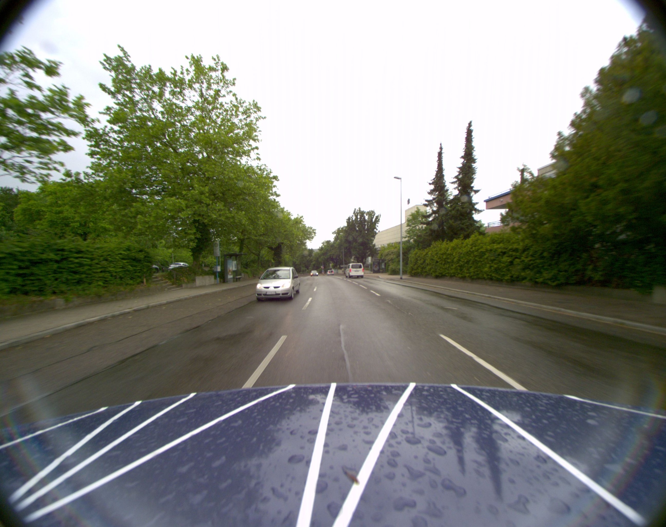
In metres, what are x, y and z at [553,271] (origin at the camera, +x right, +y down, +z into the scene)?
(9.74, 0.23, 10.42)

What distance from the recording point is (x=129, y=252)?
11571 millimetres

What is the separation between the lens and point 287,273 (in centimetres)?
1232

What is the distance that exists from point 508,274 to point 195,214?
747 inches

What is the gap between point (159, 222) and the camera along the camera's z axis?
1238cm

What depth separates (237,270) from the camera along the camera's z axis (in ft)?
79.9

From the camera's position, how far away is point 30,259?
740cm

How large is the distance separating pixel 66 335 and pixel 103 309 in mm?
3325

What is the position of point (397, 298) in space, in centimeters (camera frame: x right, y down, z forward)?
(301, 152, 1110)

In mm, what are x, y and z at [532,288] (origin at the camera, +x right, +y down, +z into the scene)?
(9896, 1134, 11681)

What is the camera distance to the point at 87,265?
9319 mm

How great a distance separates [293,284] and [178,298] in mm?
5894

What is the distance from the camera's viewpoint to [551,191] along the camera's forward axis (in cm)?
749

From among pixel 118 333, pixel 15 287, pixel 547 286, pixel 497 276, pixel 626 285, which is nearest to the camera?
pixel 118 333

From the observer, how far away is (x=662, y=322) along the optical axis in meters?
5.80

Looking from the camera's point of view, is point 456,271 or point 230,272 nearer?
point 456,271

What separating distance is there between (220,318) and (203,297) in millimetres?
6332

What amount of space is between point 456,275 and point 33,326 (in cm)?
2117

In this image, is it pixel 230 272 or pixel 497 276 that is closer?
pixel 497 276

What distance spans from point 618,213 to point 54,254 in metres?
17.3

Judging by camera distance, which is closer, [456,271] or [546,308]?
[546,308]

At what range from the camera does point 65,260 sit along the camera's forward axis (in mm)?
8461

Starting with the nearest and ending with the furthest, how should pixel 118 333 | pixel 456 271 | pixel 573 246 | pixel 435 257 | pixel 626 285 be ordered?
pixel 118 333 < pixel 626 285 < pixel 573 246 < pixel 456 271 < pixel 435 257
